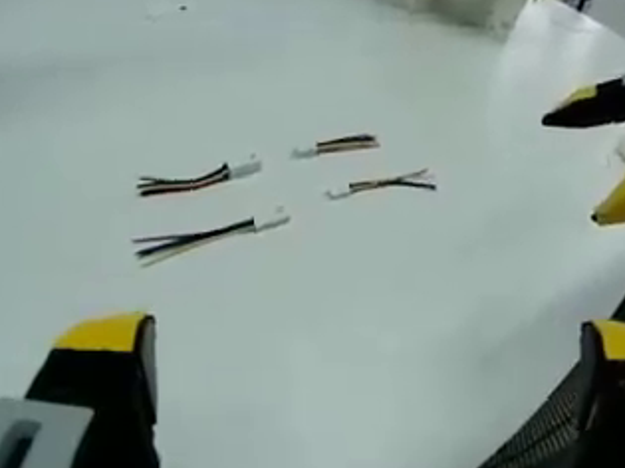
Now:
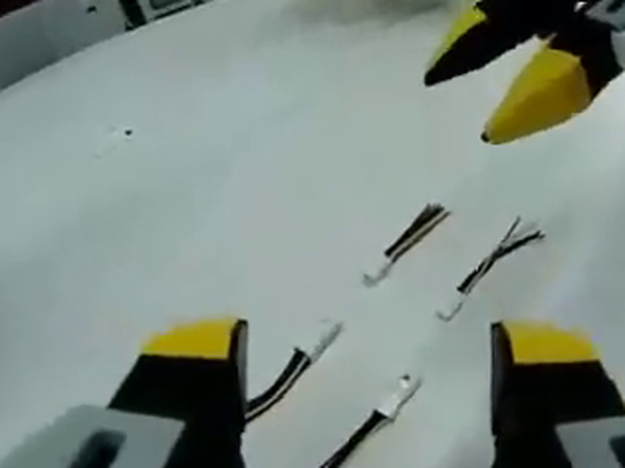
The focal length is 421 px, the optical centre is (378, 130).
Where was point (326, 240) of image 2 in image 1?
[284, 122]
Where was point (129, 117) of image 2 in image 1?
[186, 1]
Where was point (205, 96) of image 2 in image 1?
[252, 8]
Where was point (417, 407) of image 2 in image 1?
[280, 233]
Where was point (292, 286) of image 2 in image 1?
[245, 136]
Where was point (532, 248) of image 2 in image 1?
[423, 192]
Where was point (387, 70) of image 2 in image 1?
[402, 51]
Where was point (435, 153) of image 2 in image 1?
[395, 109]
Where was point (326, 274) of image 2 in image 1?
[271, 139]
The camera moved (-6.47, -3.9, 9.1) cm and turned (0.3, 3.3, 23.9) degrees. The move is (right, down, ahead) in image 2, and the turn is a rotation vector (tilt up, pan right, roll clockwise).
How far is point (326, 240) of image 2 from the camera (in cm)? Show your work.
Match in image 1: (284, 122)
Lens distortion: small
With the camera's turn undone = (284, 122) rotated by (-0.3, -3.3, -23.9) degrees = (264, 168)
Disparity in y = 168 - 240 = -72 px
Pixels from centre = 168 - 130 = 38 px
Depth = (focal length * move down - pixels from centre * move ahead) / disparity = (421 * (-3.9) - 38 * 9.1) / (-72) = (-1641.9 - 345.8) / (-72) = -1987.7 / (-72) = 27.6 cm
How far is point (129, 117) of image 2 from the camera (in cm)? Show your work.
Match in image 1: (186, 1)
Lens distortion: too large to triangulate
Depth ≈ 45.7 cm
